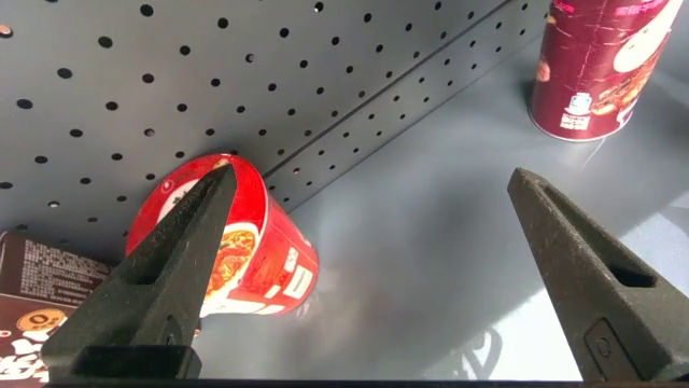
how about the red noodle cup at <242, 248>, is it farther than 40 cm from the camera
[A] Yes
[B] No
B
how about the brown box at <31, 291>, is it farther than 9 cm from the camera
[A] No
[B] Yes
B
how about the spot at <341, 80>, is it farther than 10 cm from the camera
[A] Yes
[B] No
A
how about the spot at <572, 333>, is it farther than 6 cm from the camera
[A] No
[B] Yes
B
